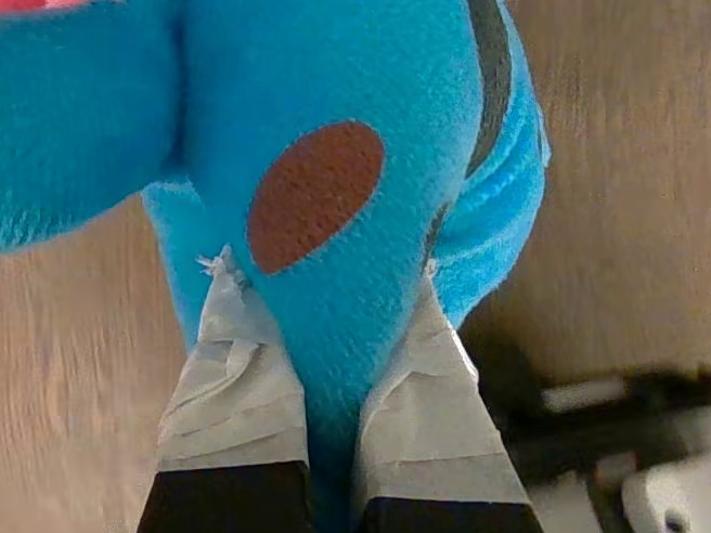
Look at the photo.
Q1. Checking: how far is the spot at pixel [594, 168] from my camera right now?
A1. 80.5 centimetres

Q2. How far does the spot at pixel [643, 20] lie from the point of view of this shot?
A2. 79.2 centimetres

Q3. Need to know the nearer one: the spot at pixel [160, 304] or the spot at pixel [617, 178].
A3. the spot at pixel [160, 304]

Q4. Say how much deeper the spot at pixel [622, 170] sits than the spot at pixel [147, 405].
A4. 16.3 centimetres

Q5. how far is it the spot at pixel [622, 170] to the spot at pixel [160, 304]
A5. 51.8 centimetres

